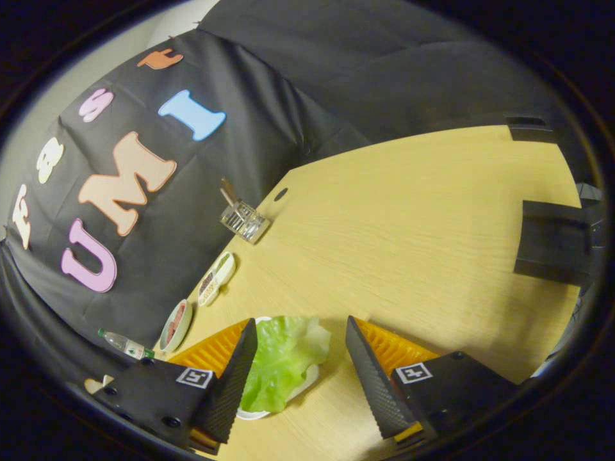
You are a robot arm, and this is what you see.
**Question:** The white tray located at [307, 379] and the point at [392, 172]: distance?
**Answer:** 27.3 cm

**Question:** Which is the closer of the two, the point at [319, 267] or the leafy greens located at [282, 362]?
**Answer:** The leafy greens located at [282, 362]

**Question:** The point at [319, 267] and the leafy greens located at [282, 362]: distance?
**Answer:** 12.2 cm

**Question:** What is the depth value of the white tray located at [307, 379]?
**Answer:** 12.1 cm

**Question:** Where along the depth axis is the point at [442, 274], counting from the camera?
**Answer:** 12.1 cm

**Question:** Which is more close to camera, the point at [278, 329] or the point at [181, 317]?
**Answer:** The point at [278, 329]

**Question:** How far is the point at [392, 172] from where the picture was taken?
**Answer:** 24.7 cm

